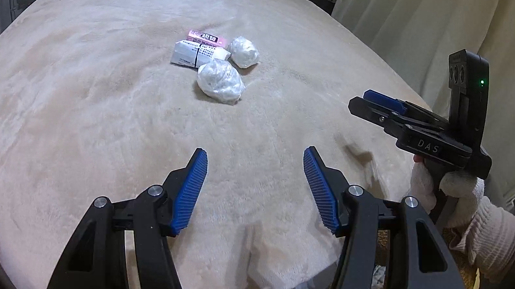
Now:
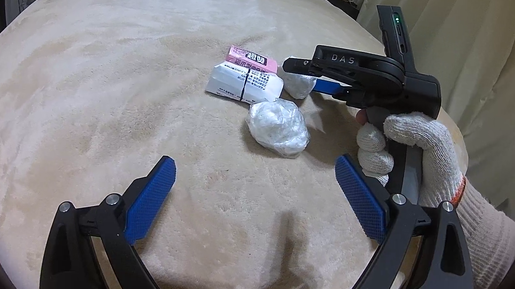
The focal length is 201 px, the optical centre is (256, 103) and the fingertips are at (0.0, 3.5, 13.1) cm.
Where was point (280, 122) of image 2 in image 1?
[215, 73]
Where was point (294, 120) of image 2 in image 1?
[228, 73]
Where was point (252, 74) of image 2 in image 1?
[203, 47]
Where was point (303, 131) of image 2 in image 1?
[237, 83]
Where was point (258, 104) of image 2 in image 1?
[204, 65]
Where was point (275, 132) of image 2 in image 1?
[213, 81]
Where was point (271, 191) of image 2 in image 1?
[210, 124]
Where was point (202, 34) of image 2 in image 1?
[171, 23]
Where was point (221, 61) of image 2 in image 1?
[182, 40]
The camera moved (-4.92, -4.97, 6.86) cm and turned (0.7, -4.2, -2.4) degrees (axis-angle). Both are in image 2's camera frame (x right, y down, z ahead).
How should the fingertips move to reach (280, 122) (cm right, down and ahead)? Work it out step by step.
In image 1: (215, 73)
Lens distortion: small
Corrected for the turn = (215, 73) rotated by (-0.7, 4.2, 2.4) degrees = (231, 74)
Parallax in x = 231 - 280 = -49 px
Pixels from centre = 231 - 256 = -25 px
Depth = (focal length * move right - pixels from centre * move ahead) / parallax = (201 * (-4.92) - (-25) * 6.86) / (-49) = (-988.92 - (-171.5)) / (-49) = -817.42 / (-49) = 16.7 cm
Right of the camera = (x - centre x) * depth / focal length = (280 - 256) * 16.7 / 201 = 2.0 cm
Down from the camera = (y - centre y) * depth / focal length = (122 - 103) * 16.7 / 201 = 1.6 cm
From the fingertips = (right, down, depth) - fingertips = (2.0, 1.6, 16.7) - (0.0, 3.5, 13.1) = (2.0, -1.9, 3.6) cm
Is that point where the fingertips would close? no
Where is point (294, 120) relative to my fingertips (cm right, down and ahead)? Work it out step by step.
In image 1: (228, 73)
Lens distortion: small
Corrected for the turn = (228, 73) rotated by (-0.7, 4.2, 2.4) degrees = (244, 75)
Parallax in x = 244 - 294 = -50 px
Pixels from centre = 244 - 256 = -12 px
Depth = (focal length * move right - pixels from centre * move ahead) / parallax = (201 * (-4.92) - (-12) * 6.86) / (-50) = (-988.92 - (-82.32)) / (-50) = -906.6 / (-50) = 18.1 cm
Right of the camera = (x - centre x) * depth / focal length = (294 - 256) * 18.1 / 201 = 3.4 cm
Down from the camera = (y - centre y) * depth / focal length = (120 - 103) * 18.1 / 201 = 1.5 cm
From the fingertips = (right, down, depth) - fingertips = (3.4, 1.5, 18.1) - (0.0, 3.5, 13.1) = (3.4, -2.0, 5.0) cm
Is that point where the fingertips would close? no
